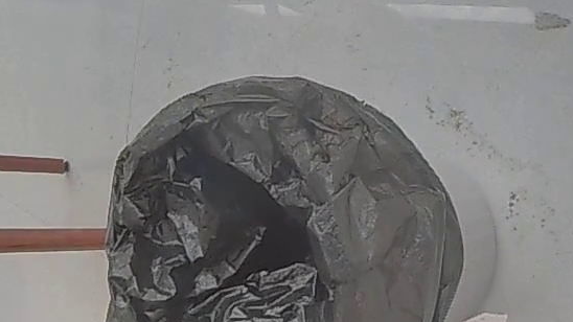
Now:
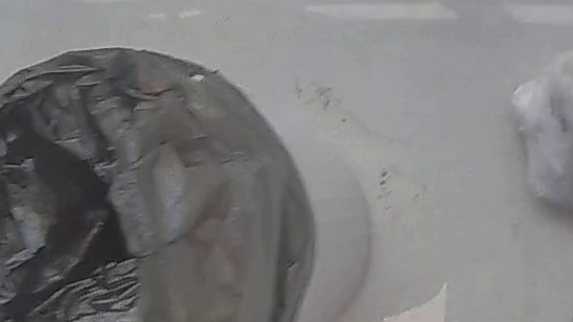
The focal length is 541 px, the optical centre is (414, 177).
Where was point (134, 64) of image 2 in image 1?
[319, 97]
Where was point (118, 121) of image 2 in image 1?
[309, 154]
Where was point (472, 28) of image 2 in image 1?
out of view
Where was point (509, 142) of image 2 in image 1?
out of view
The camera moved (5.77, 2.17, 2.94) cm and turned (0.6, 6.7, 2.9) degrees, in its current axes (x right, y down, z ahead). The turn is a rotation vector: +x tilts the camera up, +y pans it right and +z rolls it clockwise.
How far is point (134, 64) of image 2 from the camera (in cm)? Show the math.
Same point in image 1: (319, 97)
Lens distortion: too large to triangulate
Depth by eye: about 25.4 cm
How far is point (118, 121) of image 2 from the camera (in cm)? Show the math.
Same point in image 1: (309, 154)
Lens distortion: too large to triangulate
Depth by eye: about 24.1 cm
